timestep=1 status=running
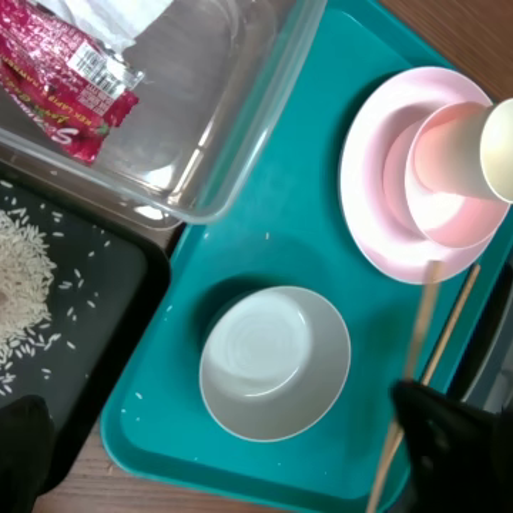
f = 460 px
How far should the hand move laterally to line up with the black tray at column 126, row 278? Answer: 10.9 centimetres to the left
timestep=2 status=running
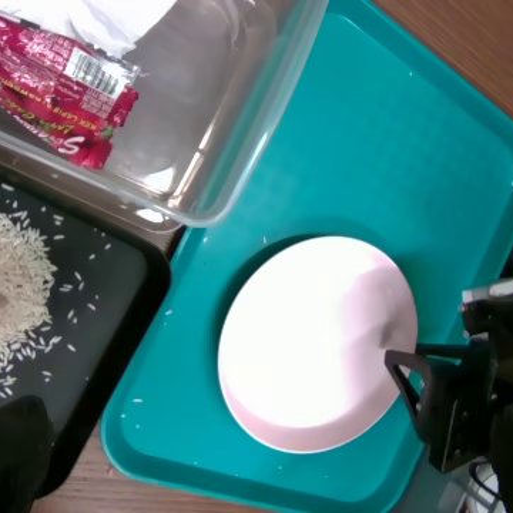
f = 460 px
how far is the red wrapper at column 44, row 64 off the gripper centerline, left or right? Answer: 13.3 centimetres to the left
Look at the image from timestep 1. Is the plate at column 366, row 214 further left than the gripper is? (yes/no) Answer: no
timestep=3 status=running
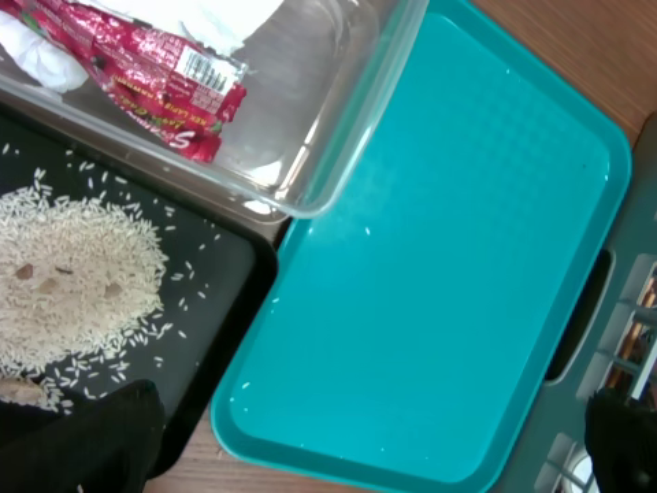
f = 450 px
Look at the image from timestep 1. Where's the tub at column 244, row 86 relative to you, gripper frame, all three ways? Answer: 2.3 centimetres to the left, 3.6 centimetres up, 29.1 centimetres forward
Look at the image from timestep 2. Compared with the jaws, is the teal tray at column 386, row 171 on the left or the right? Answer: right
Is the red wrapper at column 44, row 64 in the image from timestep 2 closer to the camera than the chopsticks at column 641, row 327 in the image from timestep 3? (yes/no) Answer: yes
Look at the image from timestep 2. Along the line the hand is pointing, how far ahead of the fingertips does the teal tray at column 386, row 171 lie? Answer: 32.9 centimetres
